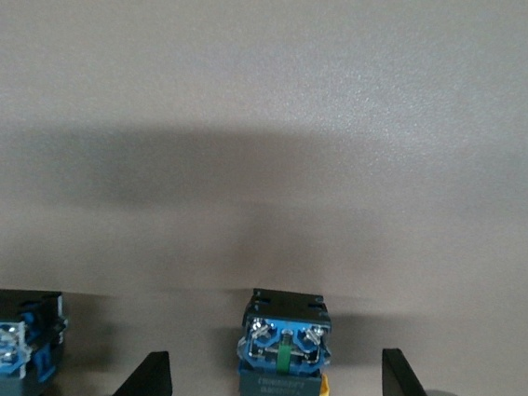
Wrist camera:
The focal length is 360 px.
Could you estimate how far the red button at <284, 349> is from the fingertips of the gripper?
0.025 metres
